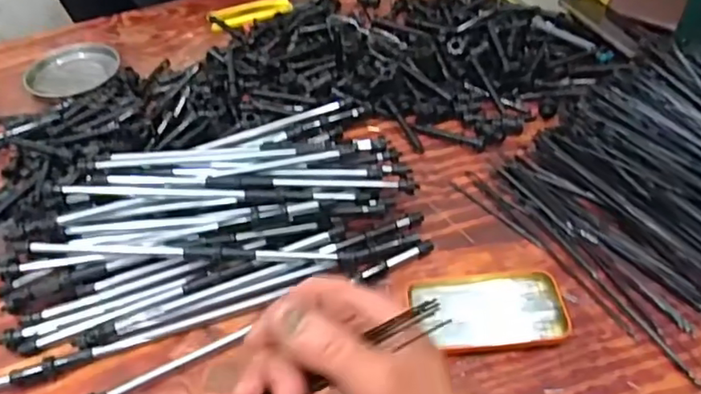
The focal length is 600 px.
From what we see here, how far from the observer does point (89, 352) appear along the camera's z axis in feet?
1.818

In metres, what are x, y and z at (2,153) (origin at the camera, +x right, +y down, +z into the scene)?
(-0.445, -0.056, 0.761)

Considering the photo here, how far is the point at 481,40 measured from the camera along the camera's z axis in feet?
2.633

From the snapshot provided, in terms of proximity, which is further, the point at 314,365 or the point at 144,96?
the point at 144,96

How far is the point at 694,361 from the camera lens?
523 mm

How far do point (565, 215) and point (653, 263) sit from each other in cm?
9.6

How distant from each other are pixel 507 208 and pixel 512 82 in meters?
0.214

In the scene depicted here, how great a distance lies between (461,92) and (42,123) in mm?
546

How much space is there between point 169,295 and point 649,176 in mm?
509

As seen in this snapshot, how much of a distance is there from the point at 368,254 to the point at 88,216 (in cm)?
30.3

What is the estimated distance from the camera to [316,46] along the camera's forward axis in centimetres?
85.9

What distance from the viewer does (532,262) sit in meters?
0.613

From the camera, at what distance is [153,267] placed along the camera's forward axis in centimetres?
61.6

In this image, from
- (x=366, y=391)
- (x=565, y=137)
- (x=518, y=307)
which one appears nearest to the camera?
(x=366, y=391)

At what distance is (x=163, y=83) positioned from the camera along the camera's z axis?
2.735ft

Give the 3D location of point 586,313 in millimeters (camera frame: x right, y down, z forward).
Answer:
(224, 110, 565)

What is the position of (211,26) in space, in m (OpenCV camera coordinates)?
(-0.220, -0.270, 0.940)

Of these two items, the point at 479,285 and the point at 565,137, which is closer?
the point at 479,285

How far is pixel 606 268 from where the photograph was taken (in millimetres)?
593

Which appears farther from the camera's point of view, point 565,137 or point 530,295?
point 565,137

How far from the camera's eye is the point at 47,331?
57.2 centimetres

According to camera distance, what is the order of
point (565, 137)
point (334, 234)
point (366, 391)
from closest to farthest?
point (366, 391), point (334, 234), point (565, 137)

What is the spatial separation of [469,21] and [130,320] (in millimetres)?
589
